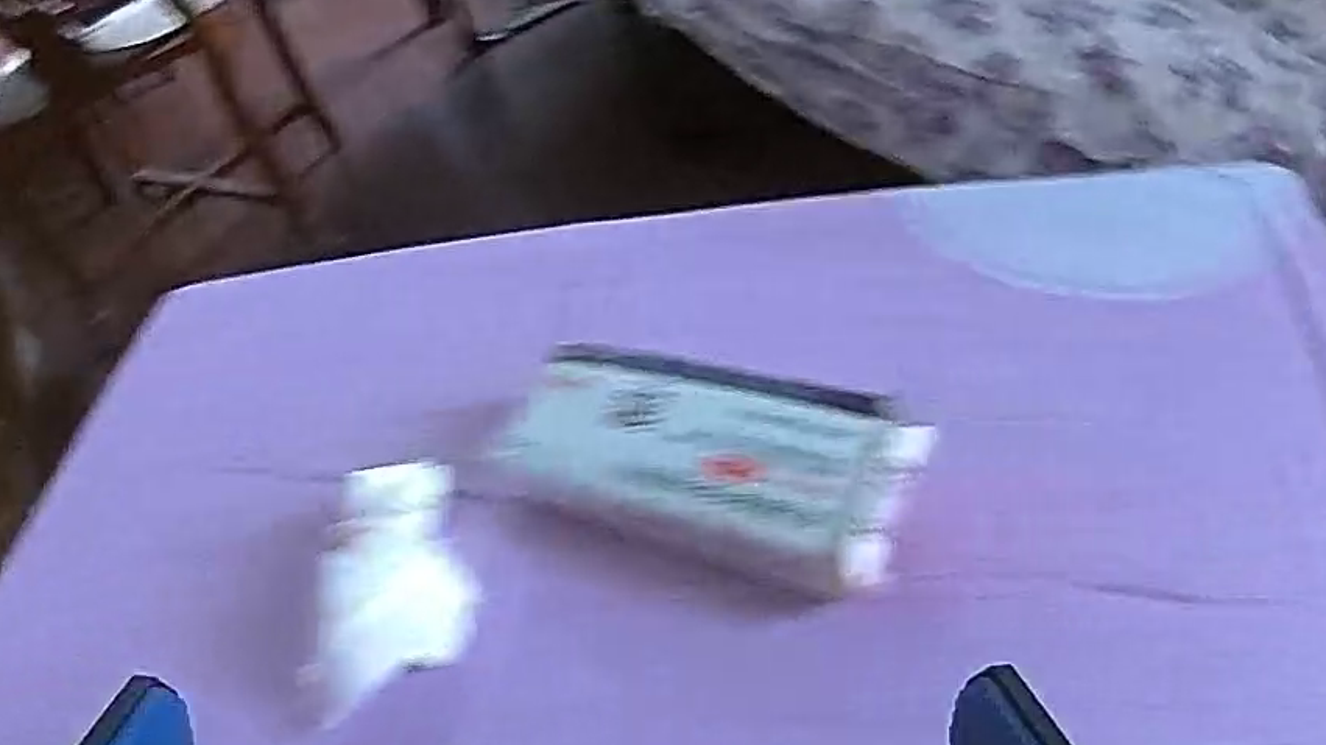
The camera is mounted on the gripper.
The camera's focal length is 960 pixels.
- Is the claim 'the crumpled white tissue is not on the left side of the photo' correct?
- No
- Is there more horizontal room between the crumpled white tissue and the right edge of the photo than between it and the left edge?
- Yes
